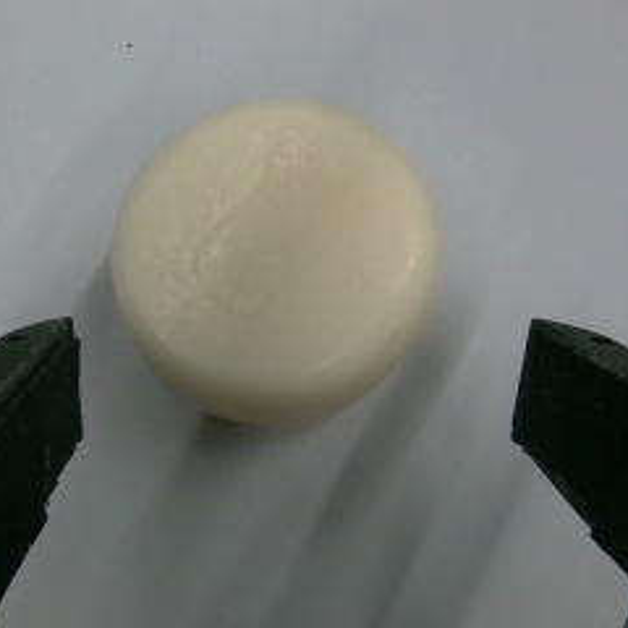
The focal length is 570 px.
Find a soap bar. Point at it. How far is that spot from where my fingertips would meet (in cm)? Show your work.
Where the fingertips would meet: pixel (300, 346), depth ≈ 11.2 cm
Soap bar: pixel (278, 262), depth ≈ 10.5 cm
Forward = object depth - fingertip depth = 10.5 - 11.2 = -0.7 cm
Right of the fingertips ≈ -0.5 cm
Down from the fingertips ≈ -1.6 cm
Total distance = √(forward² + right² + down²) = √((-0.7)² + (-0.5)² + (-1.6)²) = 1.8 cm
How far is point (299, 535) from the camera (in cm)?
12.5
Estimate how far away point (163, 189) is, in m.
0.111
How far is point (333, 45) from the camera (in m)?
0.159
